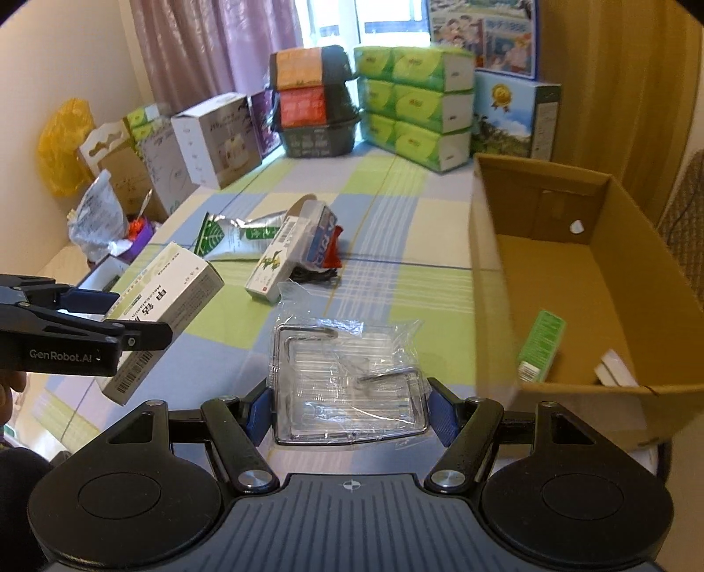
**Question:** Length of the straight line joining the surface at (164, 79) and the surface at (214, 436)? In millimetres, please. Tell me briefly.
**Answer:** They're about 2183mm apart.

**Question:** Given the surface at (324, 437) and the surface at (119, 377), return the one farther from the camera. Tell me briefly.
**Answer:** The surface at (119, 377) is farther.

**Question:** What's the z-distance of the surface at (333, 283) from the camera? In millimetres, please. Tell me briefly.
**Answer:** 423mm.

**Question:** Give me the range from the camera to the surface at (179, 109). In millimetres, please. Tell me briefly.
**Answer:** 1541mm from the camera.

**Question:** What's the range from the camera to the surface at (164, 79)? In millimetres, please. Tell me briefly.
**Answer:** I'd say 1385mm.

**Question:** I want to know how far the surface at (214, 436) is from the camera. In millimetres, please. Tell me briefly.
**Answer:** That's 71mm.

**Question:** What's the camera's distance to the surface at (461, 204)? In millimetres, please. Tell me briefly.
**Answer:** 518mm, roughly.

